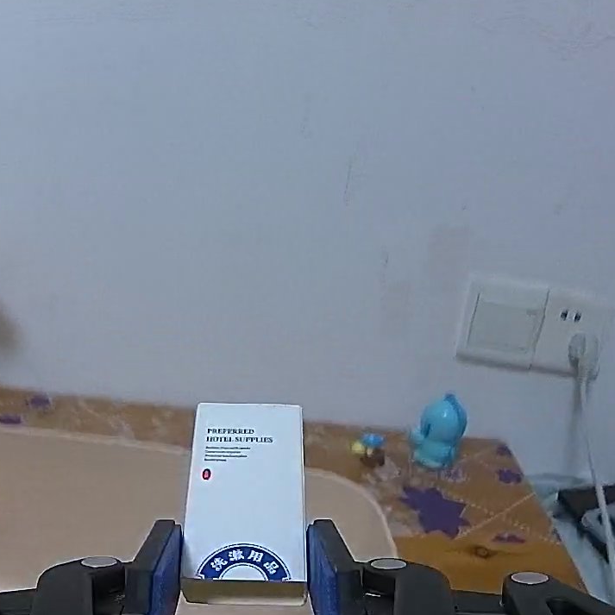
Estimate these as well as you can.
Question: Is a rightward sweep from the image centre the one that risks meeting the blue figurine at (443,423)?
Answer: Yes

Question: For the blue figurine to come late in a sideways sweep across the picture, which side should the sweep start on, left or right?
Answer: Left

